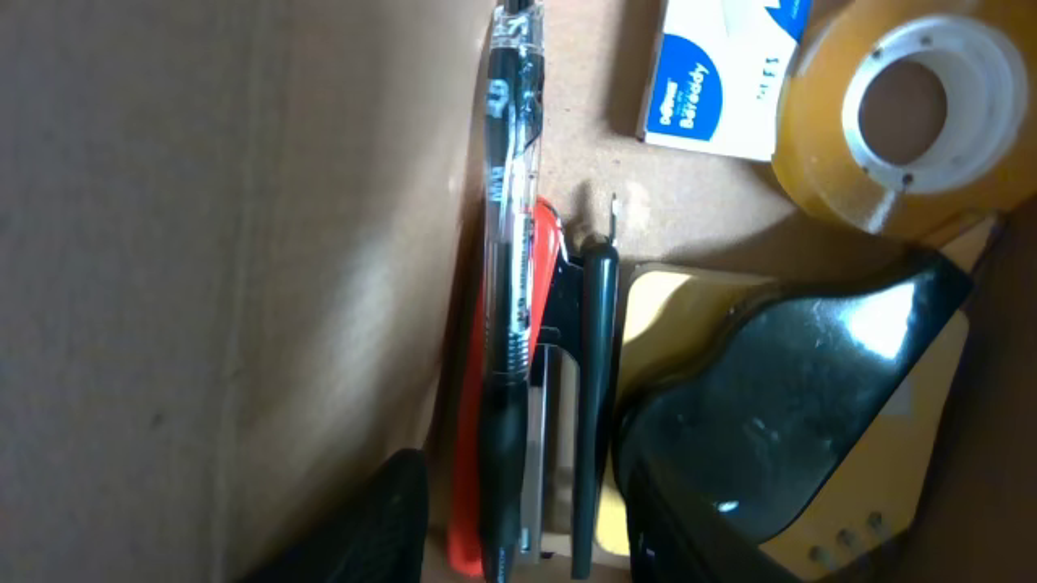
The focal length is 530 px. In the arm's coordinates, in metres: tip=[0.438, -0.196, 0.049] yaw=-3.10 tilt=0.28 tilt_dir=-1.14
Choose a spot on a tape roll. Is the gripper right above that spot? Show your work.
Tape roll: at (963, 38)
Going straight down, the gripper lands at: (529, 427)
Offset right in the image ≈ 0.090 m
Offset up in the image ≈ 0.083 m
Image right, in the arm's axes = (cos(yaw), sin(yaw)) = (cos(-3.10), sin(-3.10)) = (-0.999, -0.042)
Image up, in the arm's axes = (-sin(yaw), cos(yaw)) = (0.042, -0.999)
Move = offset right · image right + offset up · image up = 0.090 · (-0.999, -0.042) + 0.083 · (0.042, -0.999) = (-0.086, -0.087) m
New position = tip + move = (0.438, -0.196) + (-0.086, -0.087) = (0.352, -0.283) m
Length of the move = √((-0.086)² + (-0.087)²) = 0.122 m
Lined up (within 0.02 m)? 0.122 ≥ 0.02, so no
